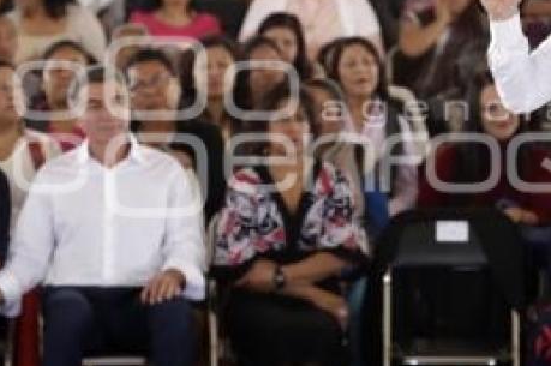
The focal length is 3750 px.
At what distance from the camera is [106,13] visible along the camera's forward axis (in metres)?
15.9

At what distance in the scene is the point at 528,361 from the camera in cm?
1135

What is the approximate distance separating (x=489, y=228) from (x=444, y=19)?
3.54 metres

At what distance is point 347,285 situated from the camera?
1227 centimetres

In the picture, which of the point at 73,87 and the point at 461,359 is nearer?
the point at 461,359

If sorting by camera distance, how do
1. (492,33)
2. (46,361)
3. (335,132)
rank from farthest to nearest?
1. (335,132)
2. (46,361)
3. (492,33)

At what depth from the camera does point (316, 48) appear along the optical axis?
15323 millimetres

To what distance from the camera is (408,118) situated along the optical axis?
45.5 feet

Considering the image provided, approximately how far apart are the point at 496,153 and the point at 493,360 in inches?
54.5

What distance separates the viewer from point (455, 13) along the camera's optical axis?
15192 millimetres

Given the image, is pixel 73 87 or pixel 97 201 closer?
pixel 97 201

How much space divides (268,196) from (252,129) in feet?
1.98

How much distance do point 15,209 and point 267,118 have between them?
107cm

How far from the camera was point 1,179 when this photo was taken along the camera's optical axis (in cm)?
1171

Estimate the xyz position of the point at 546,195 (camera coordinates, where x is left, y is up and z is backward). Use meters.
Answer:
(-0.91, -0.04, -12.58)

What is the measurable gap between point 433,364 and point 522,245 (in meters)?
0.49

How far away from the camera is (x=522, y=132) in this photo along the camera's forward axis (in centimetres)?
1293

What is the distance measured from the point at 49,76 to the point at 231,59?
70cm

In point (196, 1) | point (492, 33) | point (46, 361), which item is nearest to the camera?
point (492, 33)

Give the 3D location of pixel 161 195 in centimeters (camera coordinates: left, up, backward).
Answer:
(36, -4, -1168)

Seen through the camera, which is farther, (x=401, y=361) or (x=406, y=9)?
(x=406, y=9)

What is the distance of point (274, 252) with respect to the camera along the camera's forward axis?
38.3ft

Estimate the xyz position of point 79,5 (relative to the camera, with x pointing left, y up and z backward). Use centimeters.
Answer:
(81, 73, -1546)
